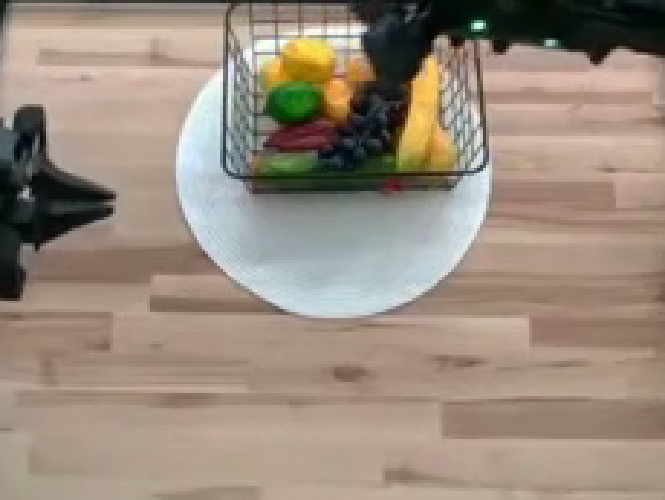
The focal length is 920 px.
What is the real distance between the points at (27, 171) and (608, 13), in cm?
55.1
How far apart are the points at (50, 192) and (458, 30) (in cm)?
41.8
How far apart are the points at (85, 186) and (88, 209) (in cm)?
2.6
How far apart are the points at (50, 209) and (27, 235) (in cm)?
3.2
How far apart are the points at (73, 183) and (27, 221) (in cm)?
6.2
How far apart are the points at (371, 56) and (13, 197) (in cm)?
37.9
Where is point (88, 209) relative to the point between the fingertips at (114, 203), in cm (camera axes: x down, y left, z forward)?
0.4, 2.0, -1.9
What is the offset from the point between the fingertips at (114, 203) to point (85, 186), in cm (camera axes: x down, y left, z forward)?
-1.7, 2.6, -0.5
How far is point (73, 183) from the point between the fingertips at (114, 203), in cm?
4.2
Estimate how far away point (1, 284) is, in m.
0.79
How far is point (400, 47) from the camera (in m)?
0.68
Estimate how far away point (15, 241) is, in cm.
79.4
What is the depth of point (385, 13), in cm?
68.7
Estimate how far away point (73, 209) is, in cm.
84.8
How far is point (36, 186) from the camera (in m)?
0.87
